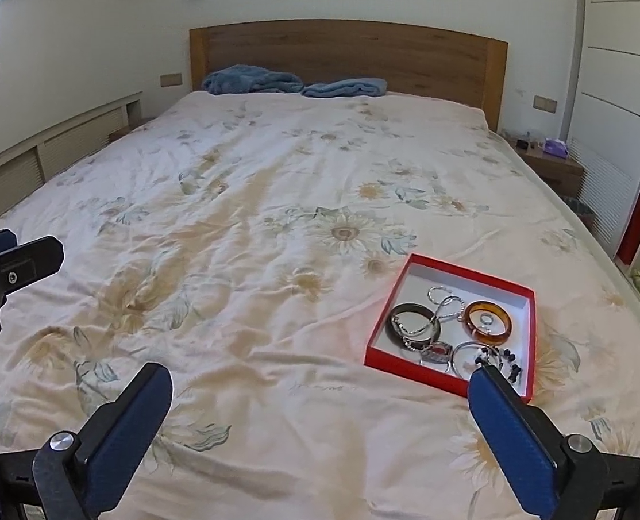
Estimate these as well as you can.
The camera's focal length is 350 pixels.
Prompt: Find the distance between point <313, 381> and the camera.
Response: About 39 centimeters from the camera.

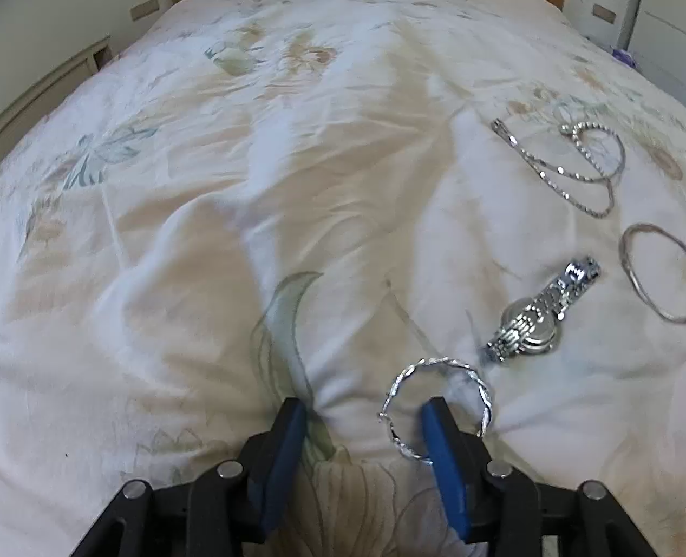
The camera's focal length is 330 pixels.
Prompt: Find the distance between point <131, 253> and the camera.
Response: About 12 centimeters from the camera.

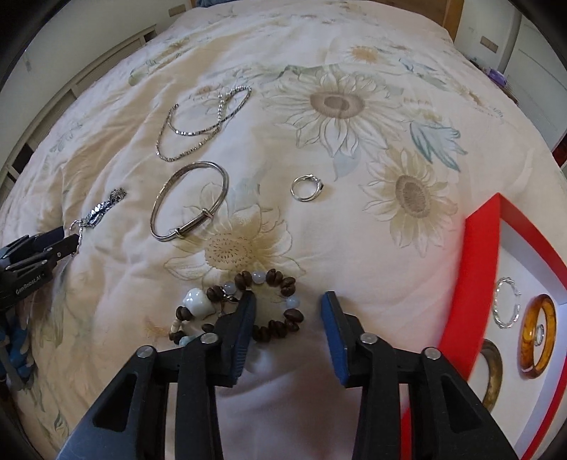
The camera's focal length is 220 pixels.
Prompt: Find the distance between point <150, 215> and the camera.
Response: About 14 centimeters from the camera.

